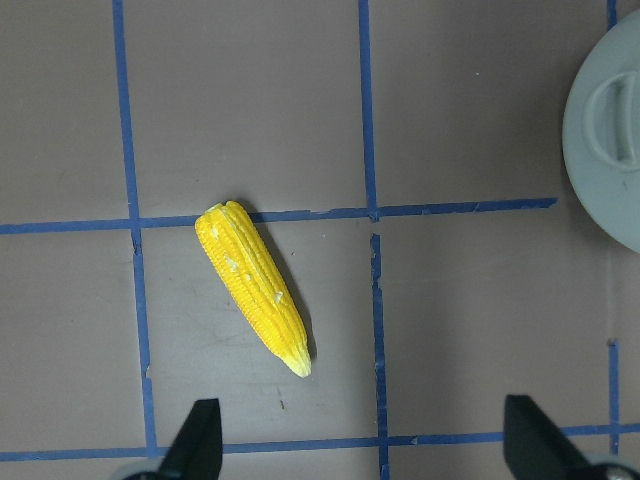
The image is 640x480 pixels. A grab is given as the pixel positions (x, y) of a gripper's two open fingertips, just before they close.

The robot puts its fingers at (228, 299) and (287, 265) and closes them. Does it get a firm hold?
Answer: Yes

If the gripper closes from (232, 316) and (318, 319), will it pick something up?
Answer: Yes

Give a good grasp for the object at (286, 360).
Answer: [[231, 306], [293, 273]]

